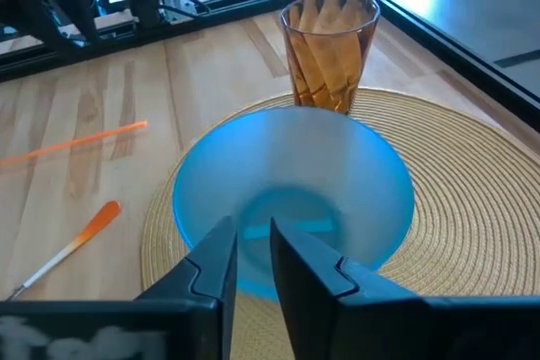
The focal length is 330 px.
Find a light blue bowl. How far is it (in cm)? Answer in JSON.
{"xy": [293, 163], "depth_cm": 31.4}
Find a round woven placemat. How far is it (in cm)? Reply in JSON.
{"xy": [473, 251], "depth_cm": 25.2}
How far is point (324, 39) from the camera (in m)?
0.28
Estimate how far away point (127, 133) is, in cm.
42.0
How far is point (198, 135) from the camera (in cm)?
39.5
